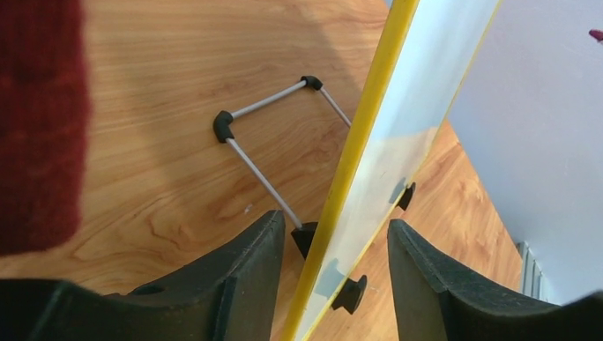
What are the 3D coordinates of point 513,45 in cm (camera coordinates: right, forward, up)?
(37.8, 64.6, 22.4)

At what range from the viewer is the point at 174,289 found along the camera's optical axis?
7.5 centimetres

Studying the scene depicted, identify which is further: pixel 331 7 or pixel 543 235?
pixel 543 235

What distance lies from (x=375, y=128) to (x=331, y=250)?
58mm

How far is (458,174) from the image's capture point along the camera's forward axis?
609 millimetres

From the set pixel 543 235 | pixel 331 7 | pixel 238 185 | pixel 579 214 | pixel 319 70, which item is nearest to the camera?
pixel 238 185

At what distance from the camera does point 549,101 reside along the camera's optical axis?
640mm

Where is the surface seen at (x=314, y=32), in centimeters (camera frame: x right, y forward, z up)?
(1.5, 44.1, 16.0)

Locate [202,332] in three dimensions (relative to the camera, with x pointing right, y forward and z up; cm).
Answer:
(-1.6, 6.3, -2.6)

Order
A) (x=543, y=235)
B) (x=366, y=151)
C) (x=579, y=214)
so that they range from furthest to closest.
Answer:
(x=543, y=235) → (x=579, y=214) → (x=366, y=151)

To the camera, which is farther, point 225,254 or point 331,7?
point 331,7

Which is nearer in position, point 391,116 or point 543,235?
point 391,116

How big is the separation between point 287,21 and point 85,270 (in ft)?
1.03

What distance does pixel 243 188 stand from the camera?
0.28 m

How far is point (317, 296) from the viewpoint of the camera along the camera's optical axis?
0.594 ft

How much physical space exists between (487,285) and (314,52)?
380 mm

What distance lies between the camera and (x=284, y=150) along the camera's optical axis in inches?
12.78

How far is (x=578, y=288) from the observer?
0.71m

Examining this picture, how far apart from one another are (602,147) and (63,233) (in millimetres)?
772

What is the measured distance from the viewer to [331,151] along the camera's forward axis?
0.37 metres

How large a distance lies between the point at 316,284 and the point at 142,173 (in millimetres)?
128

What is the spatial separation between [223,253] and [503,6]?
28.44 inches

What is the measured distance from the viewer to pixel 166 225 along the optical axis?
0.23 m
